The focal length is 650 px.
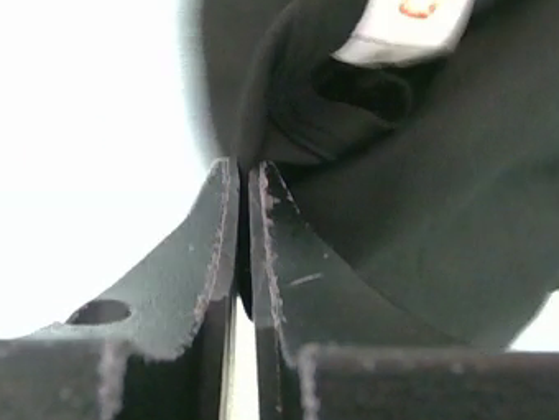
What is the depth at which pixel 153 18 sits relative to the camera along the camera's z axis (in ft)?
1.068

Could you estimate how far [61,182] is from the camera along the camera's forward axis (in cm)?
34.5

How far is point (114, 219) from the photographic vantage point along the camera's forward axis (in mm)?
335

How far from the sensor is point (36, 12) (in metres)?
0.348

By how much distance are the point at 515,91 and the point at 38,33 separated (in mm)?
257

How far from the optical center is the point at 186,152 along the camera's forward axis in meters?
0.321

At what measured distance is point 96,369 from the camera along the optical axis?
37mm

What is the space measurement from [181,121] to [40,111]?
0.289 ft

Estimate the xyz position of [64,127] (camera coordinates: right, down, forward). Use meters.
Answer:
(-0.117, -0.045, 0.344)

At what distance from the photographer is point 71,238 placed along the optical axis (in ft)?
1.126

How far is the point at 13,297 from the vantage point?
1.167 ft

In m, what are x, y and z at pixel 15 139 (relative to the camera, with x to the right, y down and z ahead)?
(-0.149, -0.040, 0.354)

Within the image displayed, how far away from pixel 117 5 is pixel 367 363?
32.8 cm

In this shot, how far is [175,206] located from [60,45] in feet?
0.371

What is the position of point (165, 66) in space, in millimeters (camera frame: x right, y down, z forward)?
(-58, -73, 324)

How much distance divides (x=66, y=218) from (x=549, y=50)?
249 millimetres

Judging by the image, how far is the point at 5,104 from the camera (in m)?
0.356
